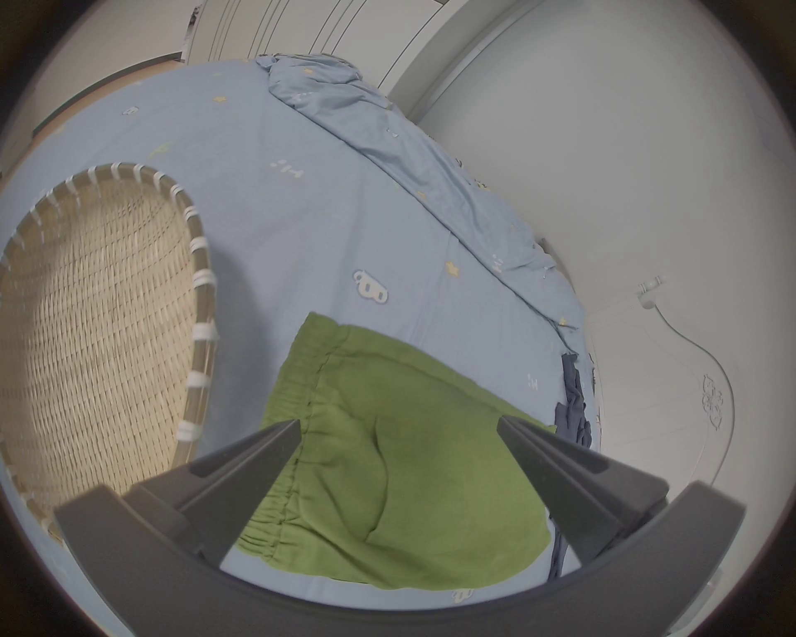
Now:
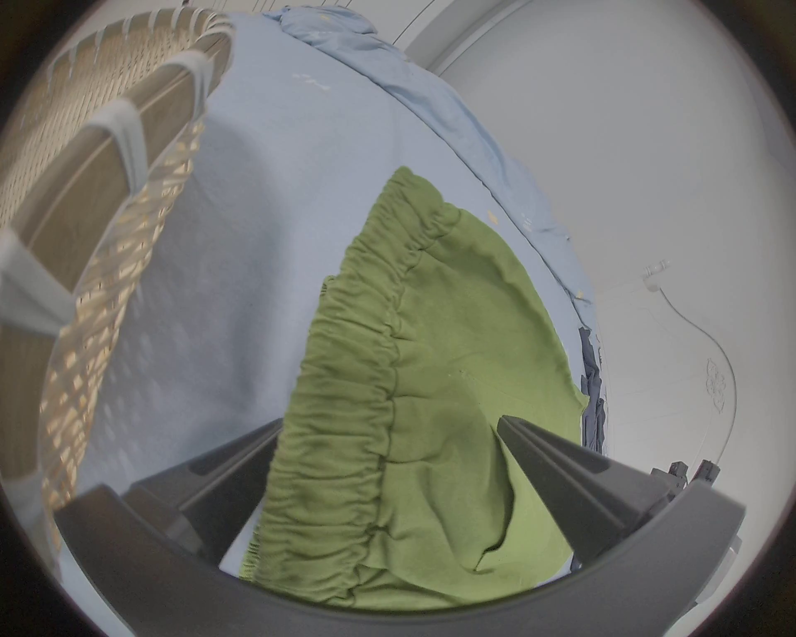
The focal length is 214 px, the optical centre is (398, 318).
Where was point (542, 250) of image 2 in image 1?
[516, 286]
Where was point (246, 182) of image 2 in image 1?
[236, 298]
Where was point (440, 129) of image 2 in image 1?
[410, 185]
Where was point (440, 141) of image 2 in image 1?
[409, 199]
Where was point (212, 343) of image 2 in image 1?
[226, 401]
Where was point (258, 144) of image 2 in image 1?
[241, 260]
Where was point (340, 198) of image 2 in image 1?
[299, 298]
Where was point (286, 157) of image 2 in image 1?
[262, 270]
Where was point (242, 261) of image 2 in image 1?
[239, 355]
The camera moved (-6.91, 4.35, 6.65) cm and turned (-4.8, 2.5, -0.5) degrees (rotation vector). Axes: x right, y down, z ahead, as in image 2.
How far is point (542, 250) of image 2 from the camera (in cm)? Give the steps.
In image 1: (516, 286)
Lens distortion: too large to triangulate
Depth by eye ≈ 45.5 cm
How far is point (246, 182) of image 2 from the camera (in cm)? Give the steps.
In image 1: (236, 298)
Lens distortion: too large to triangulate
Depth by eye ≈ 9.3 cm
